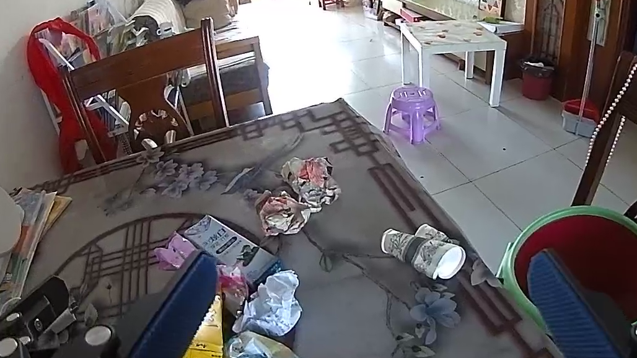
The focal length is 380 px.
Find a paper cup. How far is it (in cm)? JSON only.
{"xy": [435, 258], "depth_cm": 41.3}
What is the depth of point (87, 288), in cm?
41.8
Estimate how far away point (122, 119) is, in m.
1.045
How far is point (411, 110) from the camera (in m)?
2.030
